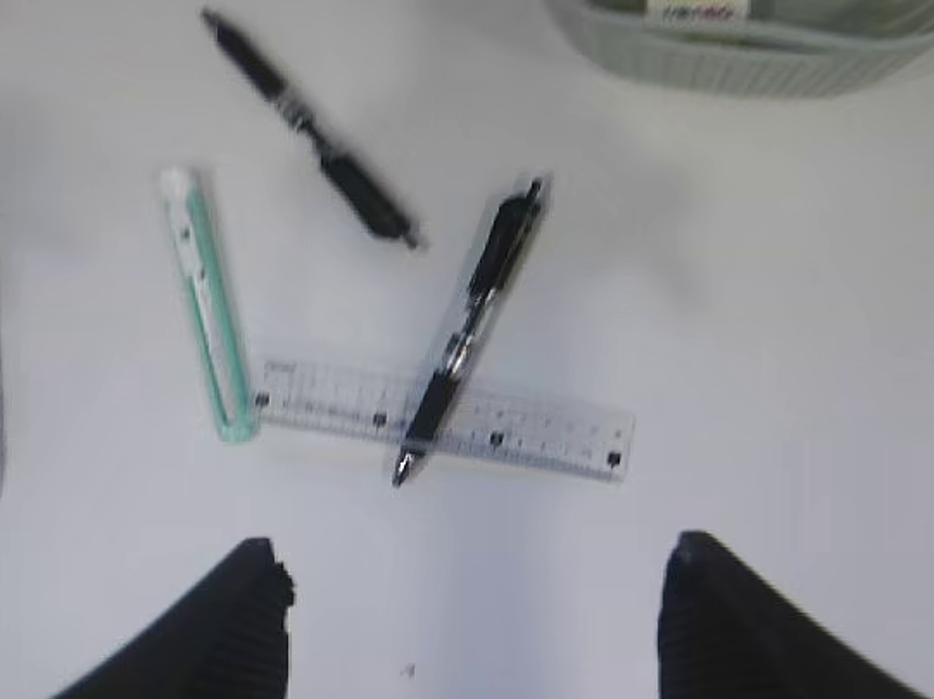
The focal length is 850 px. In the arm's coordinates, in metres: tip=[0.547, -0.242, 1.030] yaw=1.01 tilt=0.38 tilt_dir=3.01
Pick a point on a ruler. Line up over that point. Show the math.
Ruler: at (523, 418)
Going straight down, the gripper lands at: (550, 398)
Error right in the image ≈ -0.011 m
Error up in the image ≈ -0.008 m
Image right, in the arm's axes = (cos(yaw), sin(yaw)) = (cos(1.01), sin(1.01)) = (0.532, 0.847)
Image up, in the arm's axes = (-sin(yaw), cos(yaw)) = (-0.847, 0.532)
Move = error right × image right + error up × image up = -0.011 × (0.532, 0.847) + (-0.008) × (-0.847, 0.532) = (0.001, -0.014) m
Goal = tip + move = (0.547, -0.242) + (0.001, -0.014) = (0.548, -0.256) m
Distance to move = √(0.001² + (-0.014)²) = 0.014 m
Lined up before the move (within 0.02 m)? 0.014 < 0.02, so yes
